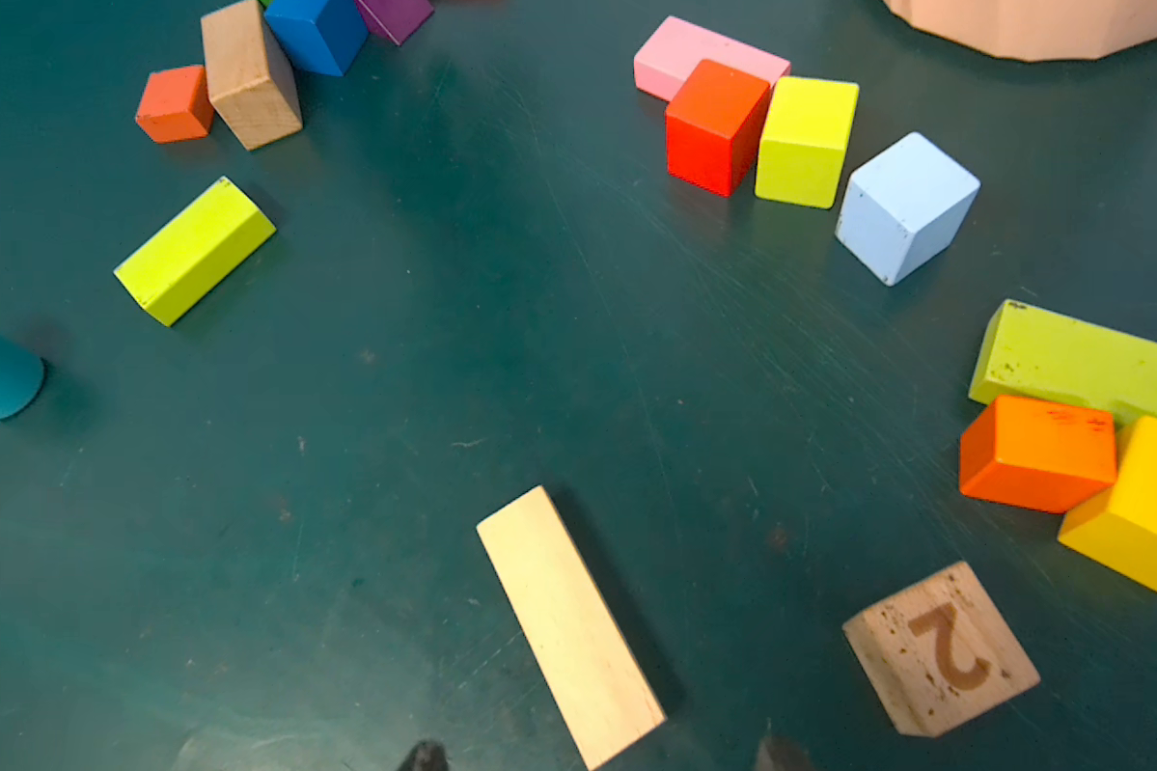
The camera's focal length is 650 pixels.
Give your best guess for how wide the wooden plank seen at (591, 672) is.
The wooden plank seen at (591, 672): about 2.5cm.
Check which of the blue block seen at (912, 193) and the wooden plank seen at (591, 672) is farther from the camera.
The blue block.
